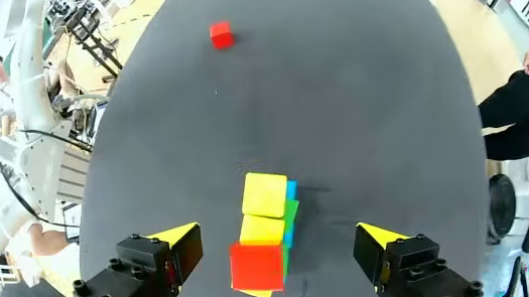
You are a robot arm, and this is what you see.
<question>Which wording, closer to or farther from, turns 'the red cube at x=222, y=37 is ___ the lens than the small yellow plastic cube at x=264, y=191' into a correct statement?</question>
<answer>farther from</answer>
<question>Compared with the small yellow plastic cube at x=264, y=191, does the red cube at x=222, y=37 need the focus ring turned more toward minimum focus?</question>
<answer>no</answer>
